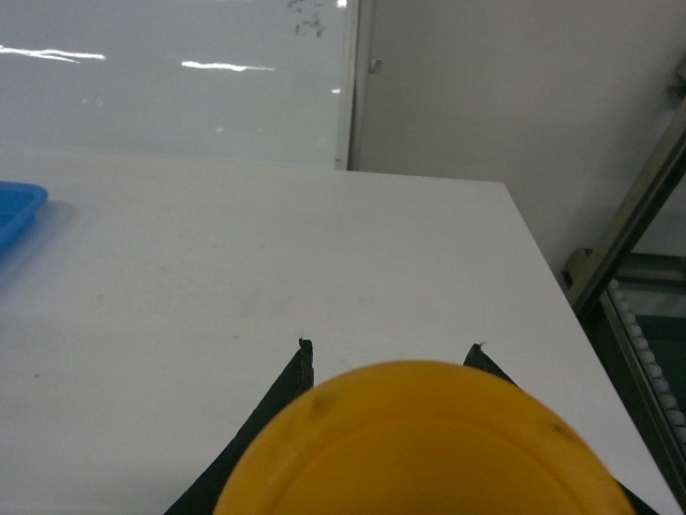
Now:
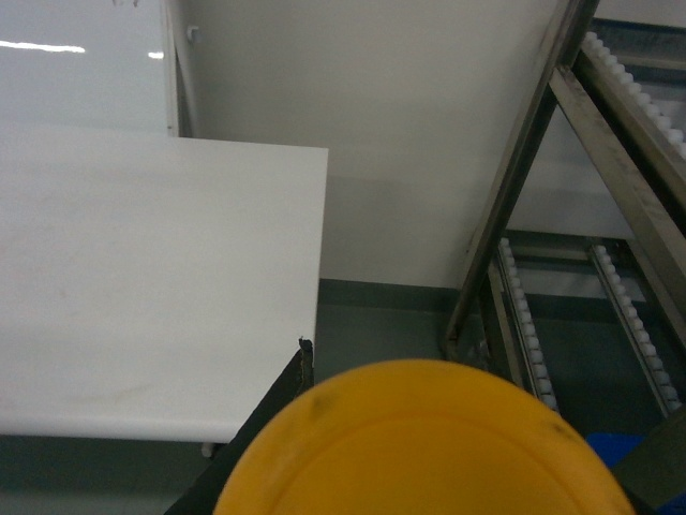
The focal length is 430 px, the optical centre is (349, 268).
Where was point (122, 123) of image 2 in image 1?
[288, 157]
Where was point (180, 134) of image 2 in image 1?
[348, 166]
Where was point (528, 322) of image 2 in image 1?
[647, 348]
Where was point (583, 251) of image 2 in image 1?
[680, 272]
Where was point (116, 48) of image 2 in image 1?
[293, 80]
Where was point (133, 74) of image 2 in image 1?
[307, 107]
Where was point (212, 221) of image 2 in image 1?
[441, 271]
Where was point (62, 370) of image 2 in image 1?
hidden
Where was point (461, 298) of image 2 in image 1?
hidden
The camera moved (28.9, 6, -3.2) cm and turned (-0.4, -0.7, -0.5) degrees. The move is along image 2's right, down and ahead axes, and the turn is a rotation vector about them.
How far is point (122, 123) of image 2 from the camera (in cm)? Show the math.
Match in image 1: (288, 157)
Lens distortion: small
Corrected for the turn = (288, 157) rotated by (0.4, 0.7, 0.5) degrees = (294, 153)
Parallax in x = 294 − 122 = 172 px
Pixels from centre = 294 − 349 = -55 px
Depth = (focal length × move right − pixels from centre × move ahead) ÷ parallax = (430 × 28.9 − (-55) × (-3.2)) ÷ 172 = (12427 − 176) ÷ 172 = 12251 ÷ 172 = 71.2 cm
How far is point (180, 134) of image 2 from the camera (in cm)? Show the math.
Match in image 1: (348, 166)
Lens distortion: small
Corrected for the turn = (348, 166) rotated by (0.4, 0.7, 0.5) degrees = (354, 163)
Parallax in x = 354 − 180 = 174 px
Pixels from centre = 354 − 349 = 5 px
Depth = (focal length × move right − pixels from centre × move ahead) ÷ parallax = (430 × 28.9 − 5 × (-3.2)) ÷ 174 = (12427 − (-16)) ÷ 174 = 12443 ÷ 174 = 71.5 cm
